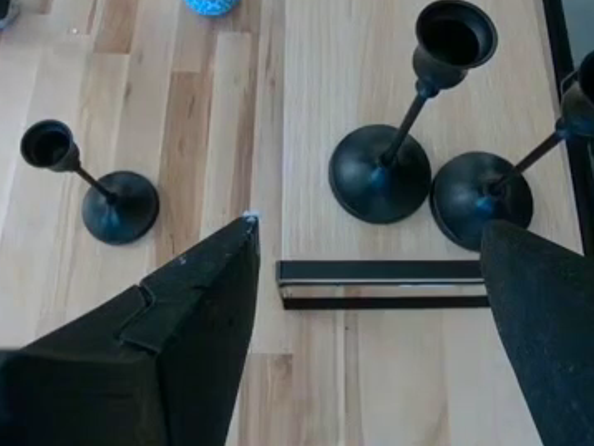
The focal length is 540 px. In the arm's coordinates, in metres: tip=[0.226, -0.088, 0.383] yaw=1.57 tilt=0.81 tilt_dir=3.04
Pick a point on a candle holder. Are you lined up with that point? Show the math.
Candle holder: pixel (379, 161)
Spot straight below the gripper: (287, 379)
Offset right in the picture ≈ 0.048 m
Offset up in the picture ≈ 0.120 m
Picture right, in the arm's axes = (cos(yaw), sin(yaw)) = (cos(1.57), sin(1.57)) = (0.001, 1.000)
Picture up, in the arm's axes = (-sin(yaw), cos(yaw)) = (-1.000, 0.001)
Move = offset right × picture right + offset up × picture up = 0.048 × (0.001, 1.000) + 0.120 × (-1.000, 0.001) = (-0.120, 0.048) m
Goal = tip + move = (0.226, -0.088) + (-0.120, 0.048) = (0.106, -0.040) m
Distance to move = √((-0.120)² + 0.048²) = 0.129 m
Lined up (within 0.02 m)? 0.129 ≥ 0.02, so no
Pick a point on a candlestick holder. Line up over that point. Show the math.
Candlestick holder: pixel (482, 193)
Spot straight below the gripper: (287, 379)
Offset right in the picture ≈ 0.114 m
Offset up in the picture ≈ 0.100 m
Picture right, in the arm's axes = (cos(yaw), sin(yaw)) = (cos(1.57), sin(1.57)) = (0.001, 1.000)
Picture up, in the arm's axes = (-sin(yaw), cos(yaw)) = (-1.000, 0.001)
Move = offset right × picture right + offset up × picture up = 0.114 × (0.001, 1.000) + 0.100 × (-1.000, 0.001) = (-0.100, 0.114) m
Goal = tip + move = (0.226, -0.088) + (-0.100, 0.114) = (0.126, 0.026) m
Distance to move = √((-0.100)² + 0.114²) = 0.152 m
Lined up before moving (within 0.02 m)? 0.152 ≥ 0.02, so no
